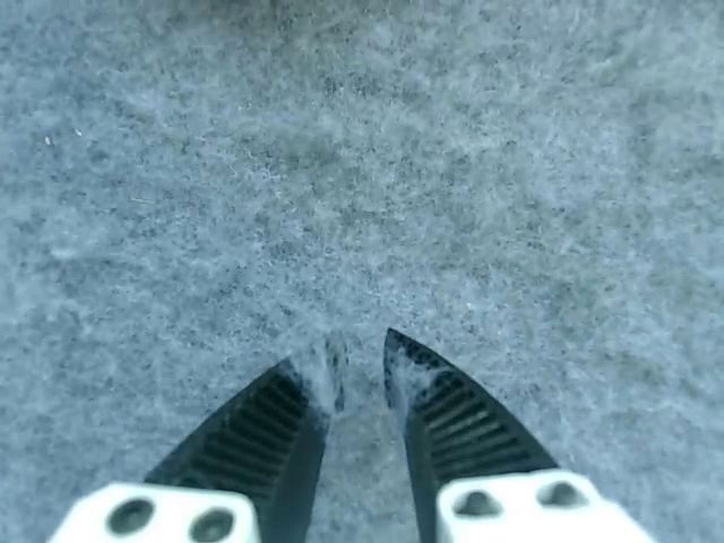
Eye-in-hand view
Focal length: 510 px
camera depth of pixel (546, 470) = 8.9 cm.
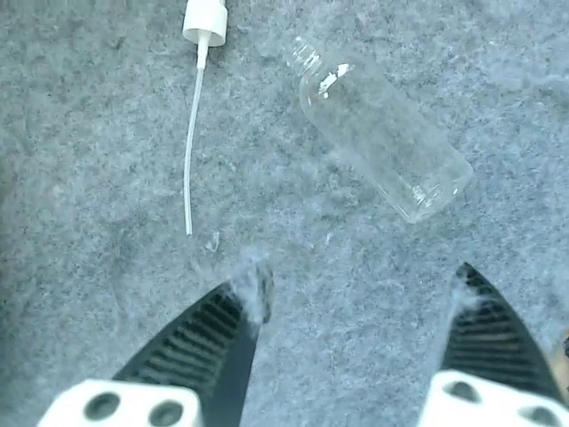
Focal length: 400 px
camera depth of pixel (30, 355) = 24.5 cm.
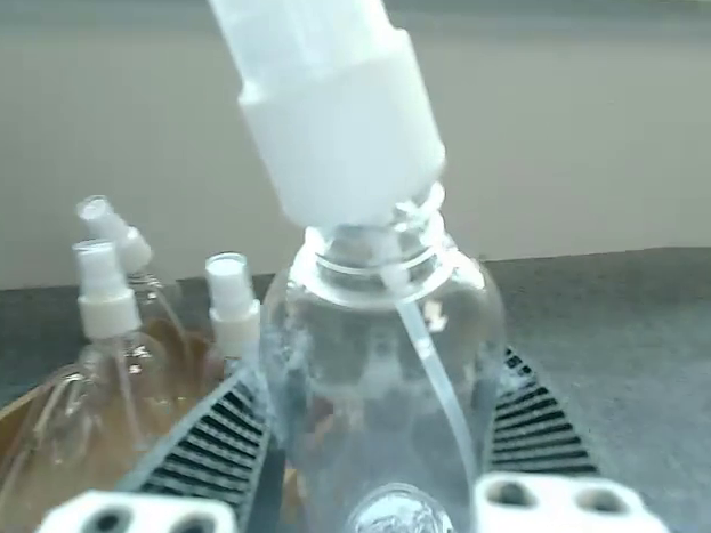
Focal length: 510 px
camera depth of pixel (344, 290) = 7.8 cm.
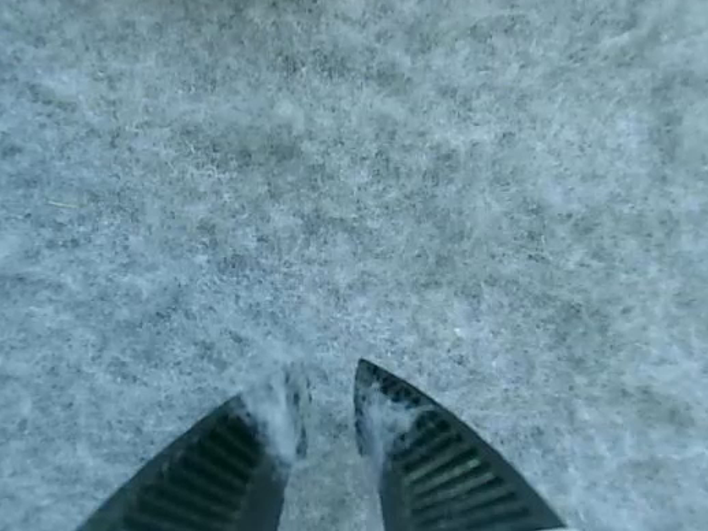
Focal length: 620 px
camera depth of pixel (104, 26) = 13.6 cm.
